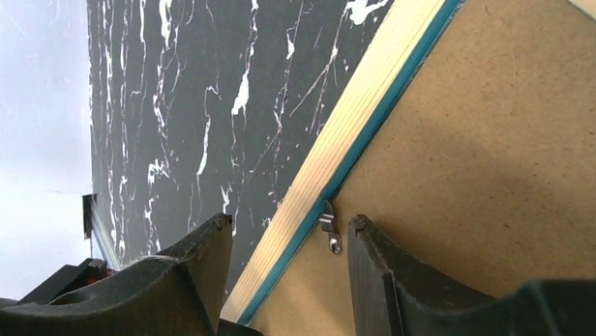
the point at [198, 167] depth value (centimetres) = 30.1
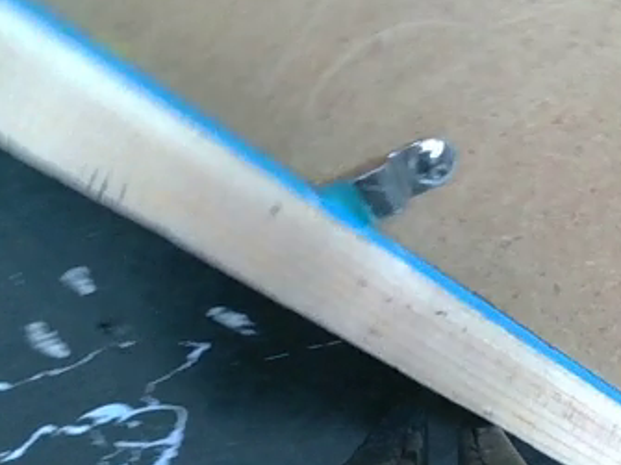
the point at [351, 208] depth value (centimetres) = 13.1
